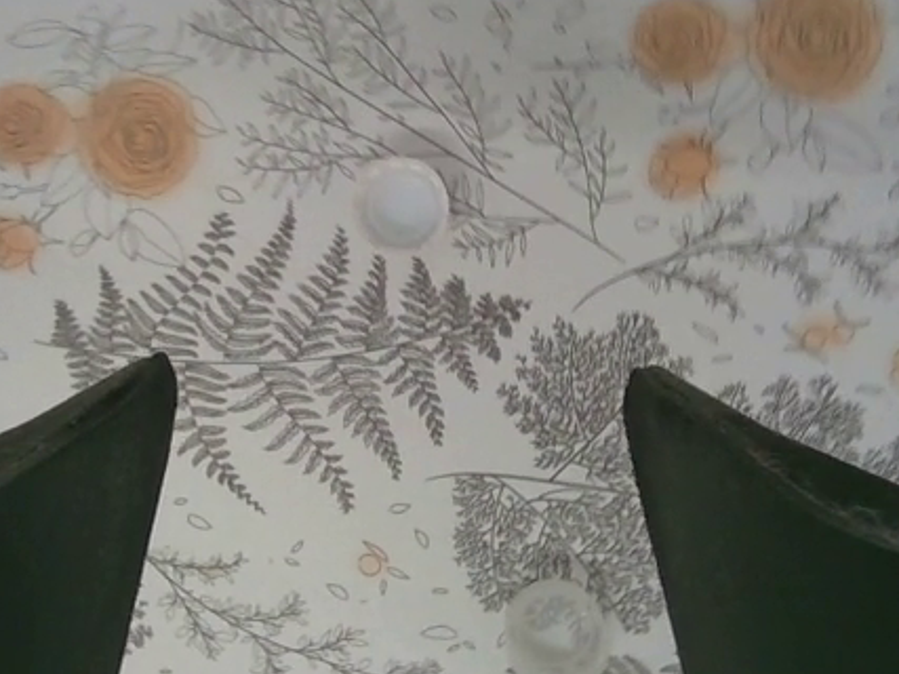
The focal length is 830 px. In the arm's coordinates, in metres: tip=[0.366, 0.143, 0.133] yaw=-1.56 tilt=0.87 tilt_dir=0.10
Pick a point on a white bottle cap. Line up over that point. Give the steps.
White bottle cap: pixel (556, 624)
Where the gripper would land: (441, 331)
Gap right in the picture: about 0.037 m
Gap up in the picture: about -0.094 m
Picture right, in the arm's axes = (cos(yaw), sin(yaw)) = (cos(-1.56), sin(-1.56)) = (0.011, -1.000)
Picture up, in the arm's axes = (-sin(yaw), cos(yaw)) = (1.000, 0.011)
Move = gap right * picture right + gap up * picture up = 0.037 * (0.011, -1.000) + (-0.094) * (1.000, 0.011) = (-0.094, -0.038) m
Goal = tip + move = (0.366, 0.143) + (-0.094, -0.038) = (0.272, 0.105) m
Distance to move = sqrt((-0.094)^2 + (-0.038)^2) = 0.101 m
Lined up already (within 0.02 m)? 0.101 >= 0.02, so no
